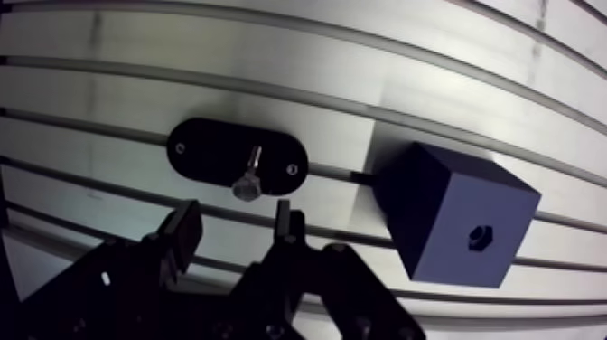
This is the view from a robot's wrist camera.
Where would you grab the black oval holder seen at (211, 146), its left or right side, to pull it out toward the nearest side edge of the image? left
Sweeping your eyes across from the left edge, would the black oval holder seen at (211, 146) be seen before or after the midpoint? before
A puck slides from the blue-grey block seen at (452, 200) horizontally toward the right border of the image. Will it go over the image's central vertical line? no
